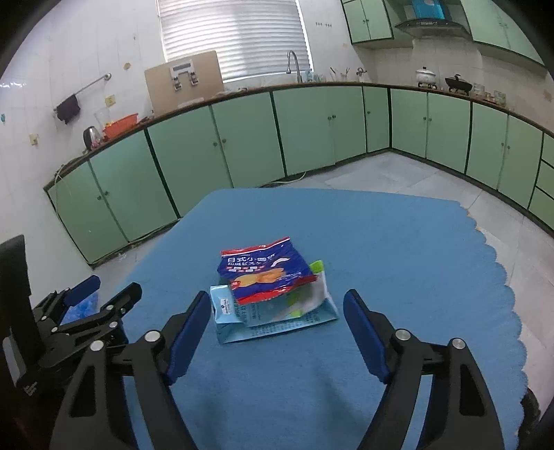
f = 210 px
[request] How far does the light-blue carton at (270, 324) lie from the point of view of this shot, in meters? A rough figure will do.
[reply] about 0.18 m
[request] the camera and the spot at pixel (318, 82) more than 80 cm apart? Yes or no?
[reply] yes
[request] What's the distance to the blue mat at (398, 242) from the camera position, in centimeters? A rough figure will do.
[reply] about 24 cm
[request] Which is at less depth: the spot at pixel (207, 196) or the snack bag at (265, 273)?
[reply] the snack bag at (265, 273)
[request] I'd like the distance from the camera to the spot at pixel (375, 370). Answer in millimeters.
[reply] about 64 mm
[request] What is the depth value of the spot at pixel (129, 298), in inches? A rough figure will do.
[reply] about 6 in
